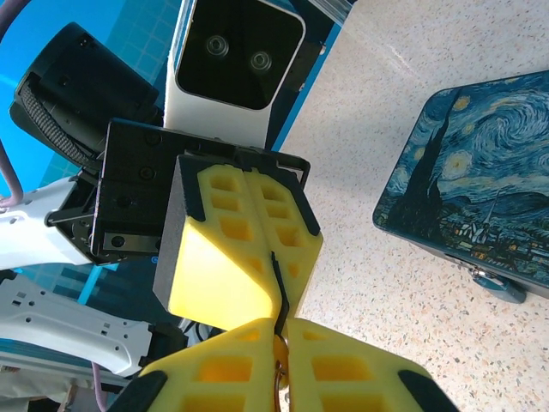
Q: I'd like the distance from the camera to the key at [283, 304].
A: Around 9.4 cm
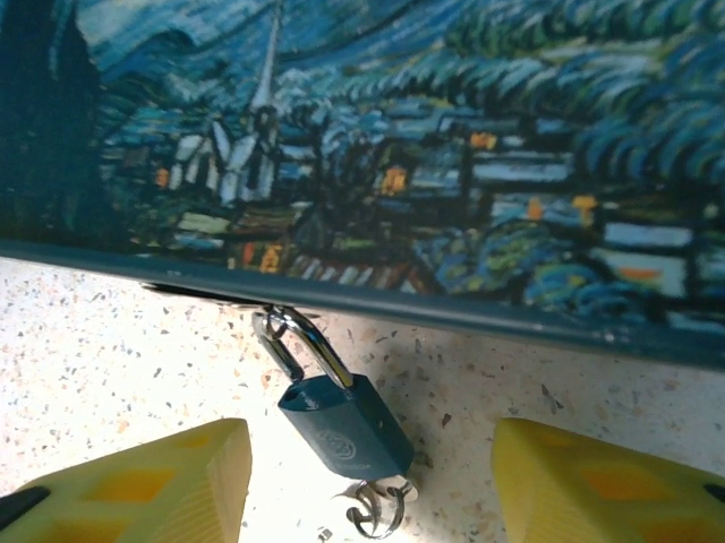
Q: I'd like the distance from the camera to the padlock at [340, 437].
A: Around 10.0 cm
